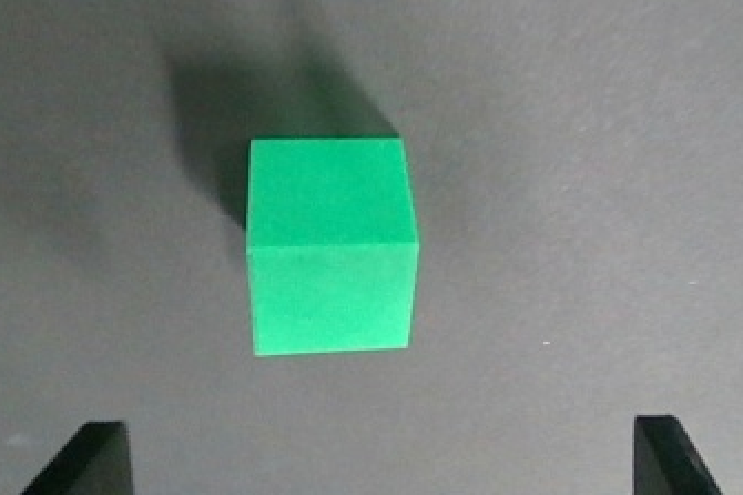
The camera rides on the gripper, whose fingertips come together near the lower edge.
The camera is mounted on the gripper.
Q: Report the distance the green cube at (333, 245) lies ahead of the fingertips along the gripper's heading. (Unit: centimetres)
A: approximately 1.4 cm
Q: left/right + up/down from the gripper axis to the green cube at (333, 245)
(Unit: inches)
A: left by 0.4 in, then up by 1.6 in
